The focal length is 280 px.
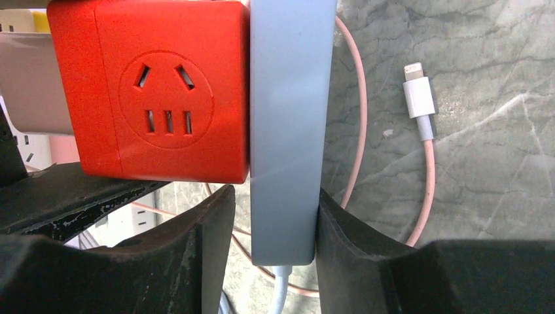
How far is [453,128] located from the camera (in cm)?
10.5

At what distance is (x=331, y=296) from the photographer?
86 millimetres

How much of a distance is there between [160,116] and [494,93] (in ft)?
0.368

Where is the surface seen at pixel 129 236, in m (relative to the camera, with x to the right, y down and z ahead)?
(-0.169, 0.090, 0.313)

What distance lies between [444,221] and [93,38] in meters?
0.137

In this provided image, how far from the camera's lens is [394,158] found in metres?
0.122

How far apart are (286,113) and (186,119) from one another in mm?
34

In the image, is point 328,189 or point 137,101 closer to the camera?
point 137,101

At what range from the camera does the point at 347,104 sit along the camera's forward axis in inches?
5.33

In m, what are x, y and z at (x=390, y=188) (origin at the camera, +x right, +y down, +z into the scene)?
(0.047, 0.015, 0.124)

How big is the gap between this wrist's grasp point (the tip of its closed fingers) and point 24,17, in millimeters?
242

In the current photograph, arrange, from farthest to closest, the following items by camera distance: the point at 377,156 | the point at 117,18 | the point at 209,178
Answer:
the point at 377,156
the point at 209,178
the point at 117,18

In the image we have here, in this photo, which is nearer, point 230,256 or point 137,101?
point 137,101

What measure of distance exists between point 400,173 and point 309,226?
4.5 cm

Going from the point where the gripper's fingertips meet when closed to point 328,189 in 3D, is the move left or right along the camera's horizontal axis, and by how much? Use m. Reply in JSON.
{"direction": "right", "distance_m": 0.030}

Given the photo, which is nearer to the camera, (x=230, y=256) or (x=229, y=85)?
(x=229, y=85)

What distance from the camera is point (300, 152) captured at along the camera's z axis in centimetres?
10.4

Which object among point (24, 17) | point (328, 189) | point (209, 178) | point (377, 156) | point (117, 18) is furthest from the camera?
point (24, 17)

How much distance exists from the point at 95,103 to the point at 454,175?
0.129 meters

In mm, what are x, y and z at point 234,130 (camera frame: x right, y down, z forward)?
(-16, -8, 96)

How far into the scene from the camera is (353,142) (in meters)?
0.135

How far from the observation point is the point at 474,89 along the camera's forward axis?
99mm

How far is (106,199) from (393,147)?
0.114 meters

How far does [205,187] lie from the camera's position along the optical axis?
23.7cm

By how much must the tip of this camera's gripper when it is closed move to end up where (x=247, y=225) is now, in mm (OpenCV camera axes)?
(-20, 31, 53)

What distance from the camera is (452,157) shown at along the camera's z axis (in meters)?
0.106

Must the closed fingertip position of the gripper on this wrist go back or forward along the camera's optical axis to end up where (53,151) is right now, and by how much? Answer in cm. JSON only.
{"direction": "forward", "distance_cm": 9.3}
